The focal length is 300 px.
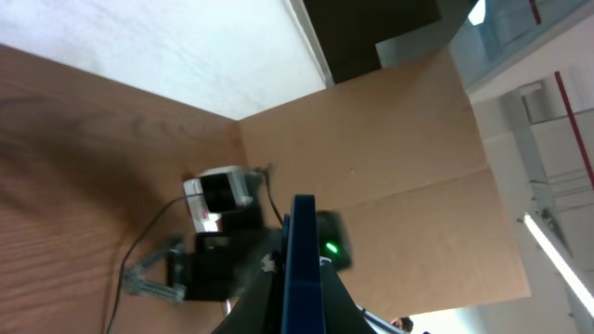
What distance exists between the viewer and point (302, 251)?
7.9cm

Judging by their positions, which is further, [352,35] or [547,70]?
[547,70]

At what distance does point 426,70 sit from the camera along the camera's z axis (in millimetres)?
940

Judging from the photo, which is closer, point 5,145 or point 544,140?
point 5,145

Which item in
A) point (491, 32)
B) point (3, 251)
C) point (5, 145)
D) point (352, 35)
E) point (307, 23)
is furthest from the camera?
point (491, 32)

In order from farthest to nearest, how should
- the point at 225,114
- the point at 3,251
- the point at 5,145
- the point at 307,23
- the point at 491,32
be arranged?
the point at 491,32 > the point at 225,114 > the point at 307,23 > the point at 5,145 > the point at 3,251

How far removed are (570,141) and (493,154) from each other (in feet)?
2.187

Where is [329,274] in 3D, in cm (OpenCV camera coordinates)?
(0.8, 2.9, 8.1)

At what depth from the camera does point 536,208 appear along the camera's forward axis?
3108mm

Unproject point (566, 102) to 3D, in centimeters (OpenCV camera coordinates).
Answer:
(233.6, -56.7, 261.0)

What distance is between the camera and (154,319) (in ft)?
1.653

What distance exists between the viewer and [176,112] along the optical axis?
0.757 m

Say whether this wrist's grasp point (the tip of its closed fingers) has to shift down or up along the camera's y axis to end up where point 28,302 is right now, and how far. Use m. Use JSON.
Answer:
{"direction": "down", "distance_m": 0.121}

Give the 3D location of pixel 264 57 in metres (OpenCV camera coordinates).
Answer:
(-0.078, -0.240, 0.656)

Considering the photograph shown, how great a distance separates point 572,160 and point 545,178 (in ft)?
0.834

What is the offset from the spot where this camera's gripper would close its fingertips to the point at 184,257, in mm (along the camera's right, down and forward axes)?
(-109, 52, 192)

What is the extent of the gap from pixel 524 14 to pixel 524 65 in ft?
1.803

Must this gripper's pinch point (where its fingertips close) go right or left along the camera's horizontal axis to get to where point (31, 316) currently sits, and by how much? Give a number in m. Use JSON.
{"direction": "left", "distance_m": 0.305}

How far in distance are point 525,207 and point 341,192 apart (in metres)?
3.128

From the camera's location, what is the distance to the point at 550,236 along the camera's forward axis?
275.0cm

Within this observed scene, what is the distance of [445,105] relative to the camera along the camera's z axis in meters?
0.927

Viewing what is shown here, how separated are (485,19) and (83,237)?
3757mm

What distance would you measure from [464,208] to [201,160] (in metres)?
0.790

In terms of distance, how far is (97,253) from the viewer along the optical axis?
440 mm

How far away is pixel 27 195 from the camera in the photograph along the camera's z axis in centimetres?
37.2

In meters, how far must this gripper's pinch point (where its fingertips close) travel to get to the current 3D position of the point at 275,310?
0.024

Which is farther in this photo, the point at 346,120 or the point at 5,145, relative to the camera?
the point at 346,120
